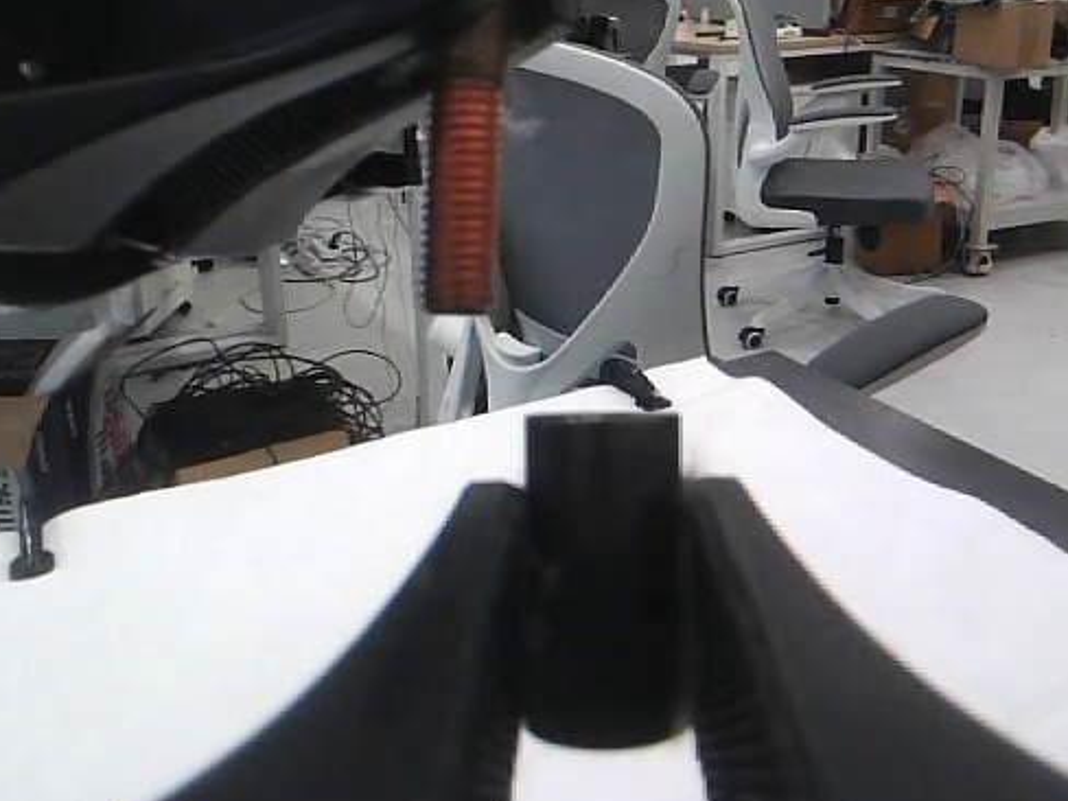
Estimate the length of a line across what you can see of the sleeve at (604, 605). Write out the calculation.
True size: about 3.2 cm
Edge pixels: (604, 414), (604, 749)
Size in pixels = 749 - 414 = 335 px
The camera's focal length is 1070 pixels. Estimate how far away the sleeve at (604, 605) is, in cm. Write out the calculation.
Depth = focal length * true size / size in pixels = 1070 * 3.2 / 335 = 10.2 cm
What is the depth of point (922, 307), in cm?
120.4
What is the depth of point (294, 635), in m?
0.529
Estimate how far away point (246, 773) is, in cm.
6.7
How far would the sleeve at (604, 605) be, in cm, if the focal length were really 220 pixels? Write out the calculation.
Depth = focal length * true size / size in pixels = 220 * 3.2 / 335 = 2.1 cm
